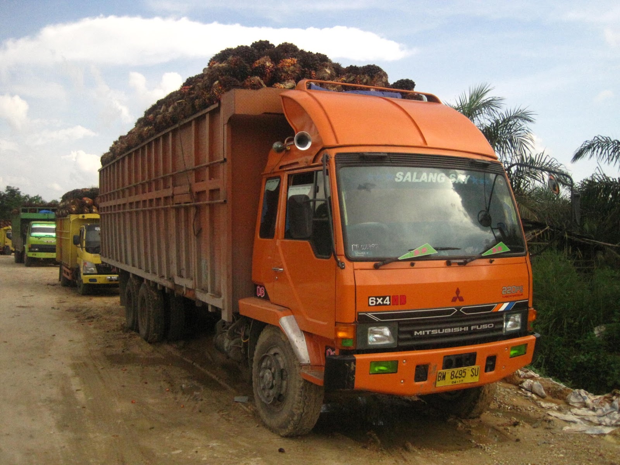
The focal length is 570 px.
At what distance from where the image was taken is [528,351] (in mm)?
4758

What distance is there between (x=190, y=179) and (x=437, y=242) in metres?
3.38

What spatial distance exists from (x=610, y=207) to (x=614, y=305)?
2.40 metres

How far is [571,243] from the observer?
9242 millimetres

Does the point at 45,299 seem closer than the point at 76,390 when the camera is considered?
No

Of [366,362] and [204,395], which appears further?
[204,395]

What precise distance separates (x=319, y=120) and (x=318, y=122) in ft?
0.08

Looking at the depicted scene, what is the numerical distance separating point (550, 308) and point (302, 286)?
4.71 m

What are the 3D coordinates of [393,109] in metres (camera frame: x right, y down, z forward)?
(0.73, -1.06, 4.94)

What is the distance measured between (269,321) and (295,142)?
60.4 inches

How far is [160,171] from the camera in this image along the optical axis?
7.86 metres

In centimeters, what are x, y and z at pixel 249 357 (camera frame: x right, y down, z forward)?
(-59, 122, 558)

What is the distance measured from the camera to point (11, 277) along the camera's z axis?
2039cm

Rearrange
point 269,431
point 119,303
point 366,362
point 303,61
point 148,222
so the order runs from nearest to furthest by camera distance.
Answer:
point 366,362, point 269,431, point 303,61, point 148,222, point 119,303

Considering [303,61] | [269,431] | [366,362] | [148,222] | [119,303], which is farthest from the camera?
[119,303]

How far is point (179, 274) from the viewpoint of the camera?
718 centimetres

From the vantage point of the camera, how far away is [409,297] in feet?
13.6

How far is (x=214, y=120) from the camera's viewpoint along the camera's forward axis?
5.84m

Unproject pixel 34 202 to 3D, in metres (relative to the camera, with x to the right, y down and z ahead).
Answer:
(-27.47, -3.03, 56.88)

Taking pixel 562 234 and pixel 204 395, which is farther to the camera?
pixel 562 234

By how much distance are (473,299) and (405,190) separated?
99 centimetres

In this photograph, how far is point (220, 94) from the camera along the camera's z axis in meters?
5.71

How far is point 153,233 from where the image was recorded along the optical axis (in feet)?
27.3
